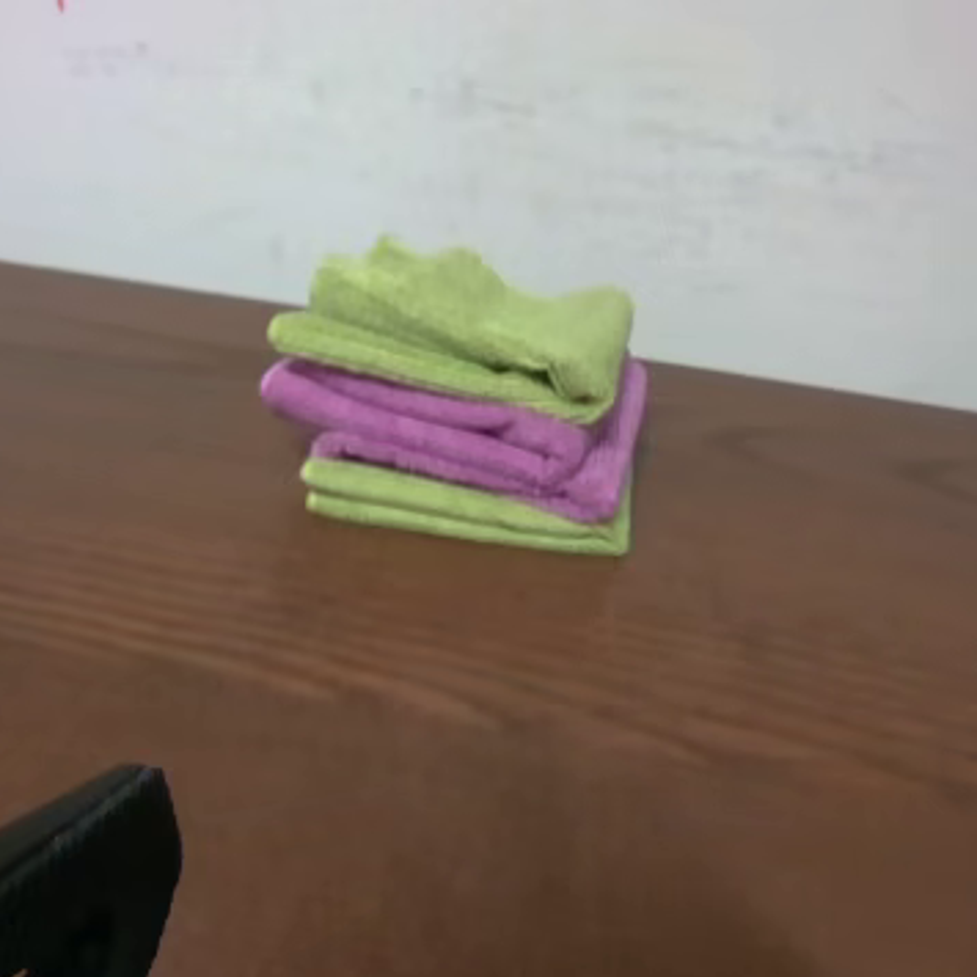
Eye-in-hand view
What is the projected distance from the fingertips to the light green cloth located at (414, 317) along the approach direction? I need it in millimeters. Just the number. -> 311
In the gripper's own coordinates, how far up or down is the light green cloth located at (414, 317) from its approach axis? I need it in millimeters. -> down 29
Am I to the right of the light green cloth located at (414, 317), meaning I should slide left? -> yep
